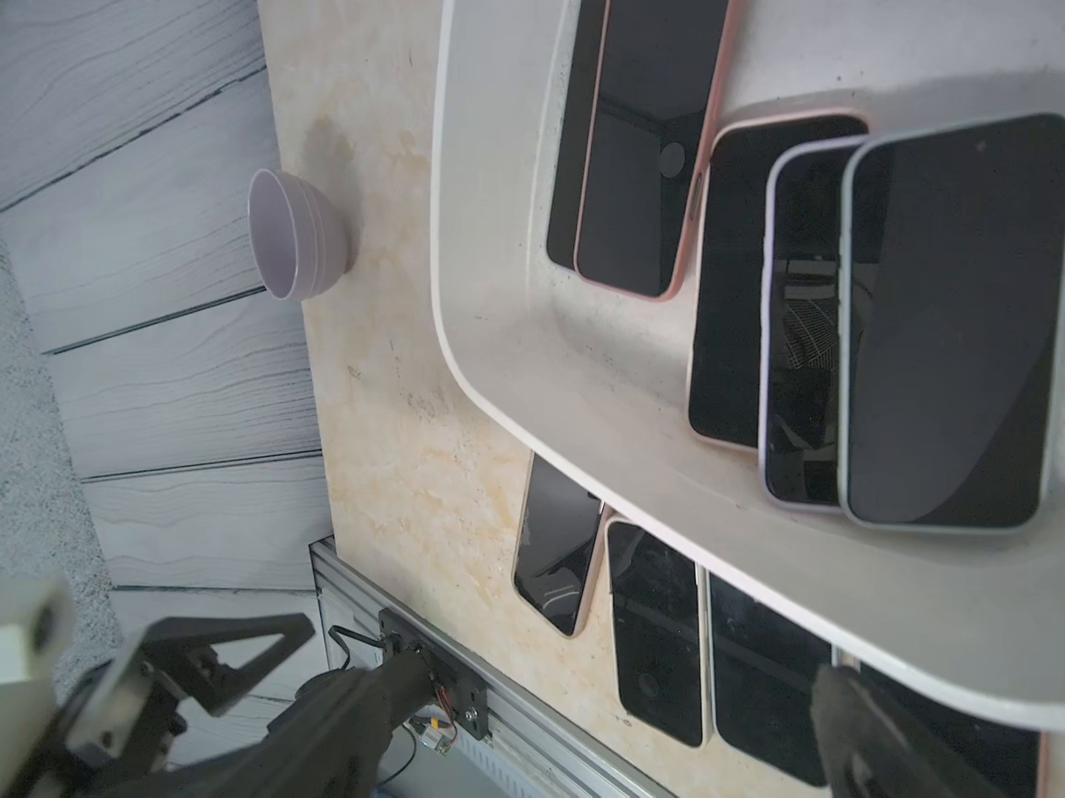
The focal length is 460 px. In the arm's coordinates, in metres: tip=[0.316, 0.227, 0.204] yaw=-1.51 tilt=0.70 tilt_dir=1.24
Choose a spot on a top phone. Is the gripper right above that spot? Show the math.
Top phone: at (668, 27)
Where the gripper would land: (820, 453)
Error right in the image ≈ -0.091 m
Error up in the image ≈ 0.197 m
Image right, in the arm's axes = (cos(yaw), sin(yaw)) = (cos(-1.51), sin(-1.51)) = (0.061, -0.998)
Image up, in the arm's axes = (-sin(yaw), cos(yaw)) = (0.998, 0.061)
Move = error right * image right + error up * image up = -0.091 * (0.061, -0.998) + 0.197 * (0.998, 0.061) = (0.191, 0.103) m
New position = tip + move = (0.316, 0.227) + (0.191, 0.103) = (0.507, 0.330) m
Distance to move = sqrt(0.191^2 + 0.103^2) = 0.217 m
Lined up (within 0.02 m)? 0.217 >= 0.02, so no
